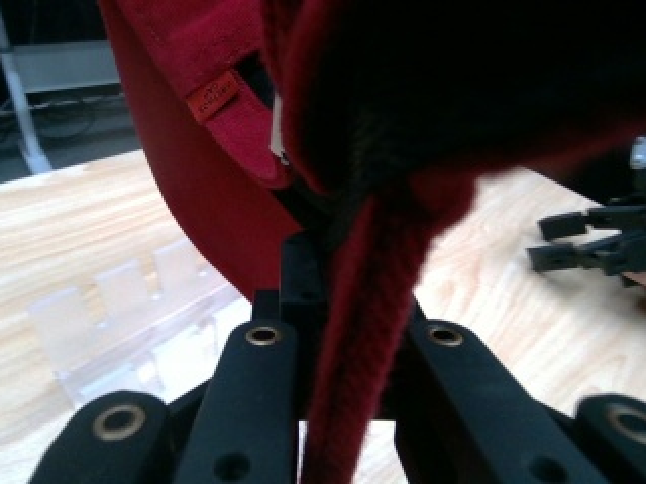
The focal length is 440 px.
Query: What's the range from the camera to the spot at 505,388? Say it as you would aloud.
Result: six centimetres
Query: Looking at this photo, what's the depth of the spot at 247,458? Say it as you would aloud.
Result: five centimetres
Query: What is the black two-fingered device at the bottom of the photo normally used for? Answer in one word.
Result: Gripping
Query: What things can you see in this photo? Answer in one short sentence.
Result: I can see a red fabric item with a small tag, black grippers, a clear plastic object and a light wood-grain tabletop.
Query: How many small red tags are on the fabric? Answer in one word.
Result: One
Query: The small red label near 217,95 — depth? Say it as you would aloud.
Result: fifteen centimetres
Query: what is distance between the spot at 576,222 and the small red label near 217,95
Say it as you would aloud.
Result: forty-nine centimetres
